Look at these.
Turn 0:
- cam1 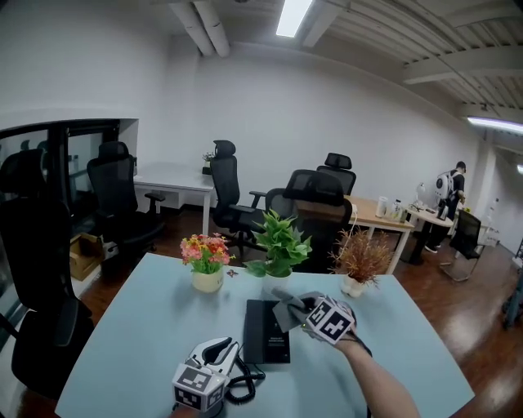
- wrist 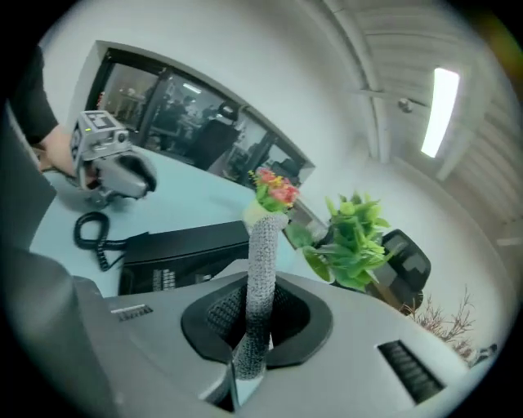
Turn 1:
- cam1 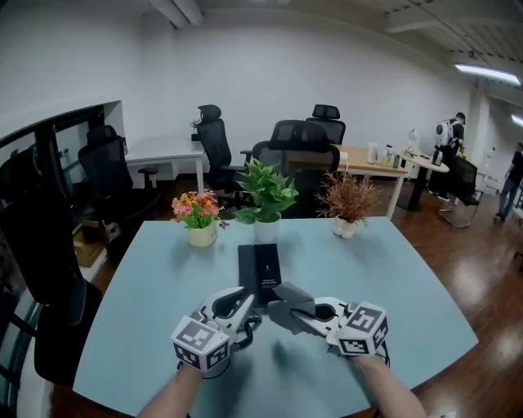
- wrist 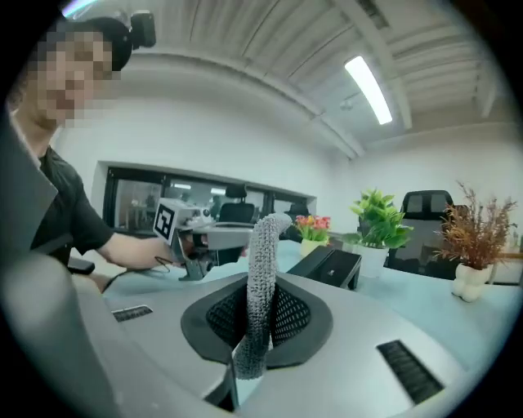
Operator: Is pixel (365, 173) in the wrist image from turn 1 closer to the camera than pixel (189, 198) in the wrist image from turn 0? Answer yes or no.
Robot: no
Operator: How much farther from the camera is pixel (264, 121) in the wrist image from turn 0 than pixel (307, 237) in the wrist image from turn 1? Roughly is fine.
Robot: 104 cm
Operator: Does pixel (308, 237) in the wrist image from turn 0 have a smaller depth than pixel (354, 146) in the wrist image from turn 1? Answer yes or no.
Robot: yes
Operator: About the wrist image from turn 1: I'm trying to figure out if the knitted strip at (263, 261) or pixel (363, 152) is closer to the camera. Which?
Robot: the knitted strip at (263, 261)
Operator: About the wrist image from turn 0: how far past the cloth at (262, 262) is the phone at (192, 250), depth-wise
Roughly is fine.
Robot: approximately 9 cm
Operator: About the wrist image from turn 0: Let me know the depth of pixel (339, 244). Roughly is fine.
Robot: approximately 22 cm
